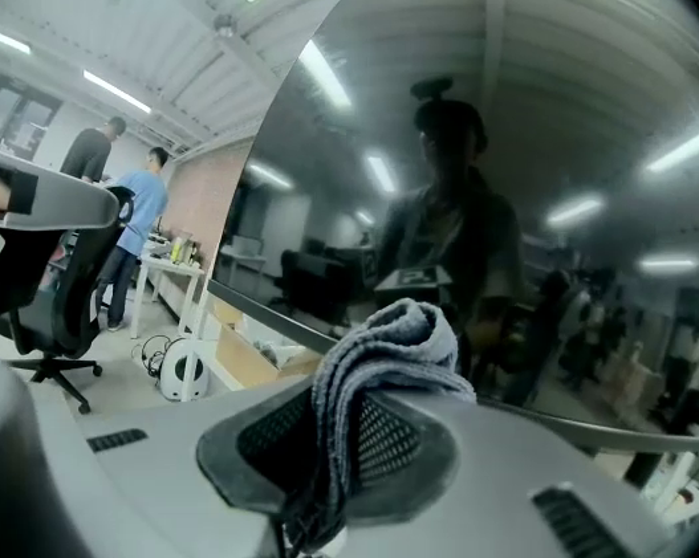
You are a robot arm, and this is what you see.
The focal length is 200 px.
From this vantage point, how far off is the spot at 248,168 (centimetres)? 17.3 centimetres
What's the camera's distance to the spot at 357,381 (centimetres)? 8.2 centimetres
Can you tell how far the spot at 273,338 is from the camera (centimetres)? 57.6 centimetres
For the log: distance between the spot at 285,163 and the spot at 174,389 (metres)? 1.457 metres
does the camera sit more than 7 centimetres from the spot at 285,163 yes
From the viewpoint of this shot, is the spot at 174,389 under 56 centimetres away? no
